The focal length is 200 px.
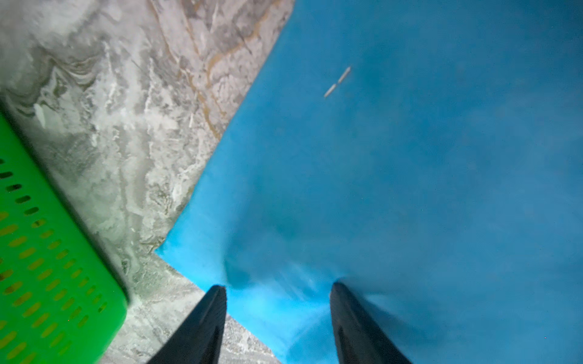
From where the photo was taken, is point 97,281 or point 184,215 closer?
point 184,215

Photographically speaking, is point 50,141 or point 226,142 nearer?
point 226,142

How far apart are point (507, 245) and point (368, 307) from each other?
5.8 cm

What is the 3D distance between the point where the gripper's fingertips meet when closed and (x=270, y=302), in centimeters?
2.5

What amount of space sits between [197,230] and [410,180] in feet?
0.33

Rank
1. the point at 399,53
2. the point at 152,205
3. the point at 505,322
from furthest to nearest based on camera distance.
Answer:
the point at 152,205
the point at 505,322
the point at 399,53

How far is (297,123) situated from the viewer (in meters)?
0.07

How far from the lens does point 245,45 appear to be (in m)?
0.07

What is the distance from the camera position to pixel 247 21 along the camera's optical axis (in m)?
0.07

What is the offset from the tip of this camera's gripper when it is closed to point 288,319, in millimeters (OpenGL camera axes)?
(3, -25, -22)

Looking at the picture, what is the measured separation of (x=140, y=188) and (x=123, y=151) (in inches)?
0.78

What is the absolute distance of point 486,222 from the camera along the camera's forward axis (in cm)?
7.1

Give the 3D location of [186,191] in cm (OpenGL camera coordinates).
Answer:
(-5.0, -0.5, -10.5)

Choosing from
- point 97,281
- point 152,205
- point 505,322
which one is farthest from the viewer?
point 97,281

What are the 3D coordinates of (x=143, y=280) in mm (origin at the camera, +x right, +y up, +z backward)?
(-98, -66, -144)

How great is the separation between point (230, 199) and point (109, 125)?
72 mm

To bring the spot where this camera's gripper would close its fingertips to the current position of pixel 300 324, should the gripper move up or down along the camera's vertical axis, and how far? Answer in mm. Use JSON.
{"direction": "down", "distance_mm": 27}

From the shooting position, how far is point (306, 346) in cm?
12.0

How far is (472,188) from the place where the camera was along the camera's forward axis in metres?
0.07

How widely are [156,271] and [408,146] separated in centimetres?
15.9

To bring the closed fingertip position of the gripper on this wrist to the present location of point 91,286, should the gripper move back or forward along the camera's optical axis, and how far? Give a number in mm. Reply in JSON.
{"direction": "forward", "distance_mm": 39}

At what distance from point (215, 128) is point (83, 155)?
88 millimetres

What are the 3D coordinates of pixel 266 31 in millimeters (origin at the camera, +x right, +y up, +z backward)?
(-5, 47, -69)

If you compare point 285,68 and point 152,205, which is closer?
point 285,68

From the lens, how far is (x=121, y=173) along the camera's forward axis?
113 mm

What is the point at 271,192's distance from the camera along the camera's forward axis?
8.9cm

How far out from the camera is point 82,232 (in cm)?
14.0
